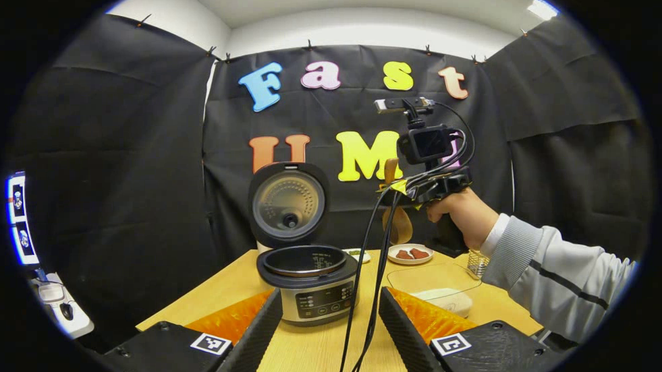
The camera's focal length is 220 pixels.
<question>Taking depth into account, what's the distance between point x=414, y=89 and point x=170, y=108?</question>
<answer>128.8 cm</answer>
<question>I need to know: is point x=170, y=108 nearer the camera than point x=292, y=81 is?</question>
<answer>yep</answer>
<question>Give an estimate of the distance between point x=297, y=113 and point x=162, y=148.</question>
<answer>70.3 cm</answer>
<question>What's the distance to point x=389, y=140 from the camera position?</question>
<answer>105.1 cm</answer>
